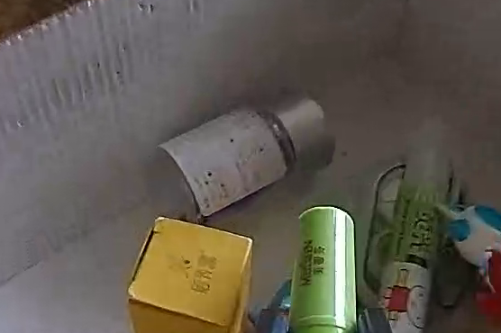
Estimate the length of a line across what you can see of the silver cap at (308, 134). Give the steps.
Physical span ≈ 3.1 cm
Edge pixels: (291, 98), (324, 166)
Span in the image = √((324 - 291)² + (166 - 98)²) = 76 px
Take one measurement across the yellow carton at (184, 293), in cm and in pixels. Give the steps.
Physical span ≈ 3.3 cm
Edge pixels: (127, 290), (248, 297)
Span in the image = √((248 - 127)² + (297 - 290)²) = 121 px
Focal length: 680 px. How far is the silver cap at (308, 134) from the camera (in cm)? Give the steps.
Depth = focal length · physical span / span in the image = 680 · 3.1 / 76 = 27.7 cm
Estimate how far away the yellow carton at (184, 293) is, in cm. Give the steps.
Depth = focal length · physical span / span in the image = 680 · 3.3 / 121 = 18.5 cm
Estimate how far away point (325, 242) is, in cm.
15.7
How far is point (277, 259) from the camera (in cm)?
26.5
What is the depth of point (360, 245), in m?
0.278
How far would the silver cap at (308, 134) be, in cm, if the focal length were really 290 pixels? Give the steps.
Depth = focal length · physical span / span in the image = 290 · 3.1 / 76 = 11.8 cm
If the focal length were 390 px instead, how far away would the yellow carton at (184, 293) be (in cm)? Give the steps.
Depth = focal length · physical span / span in the image = 390 · 3.3 / 121 = 10.6 cm
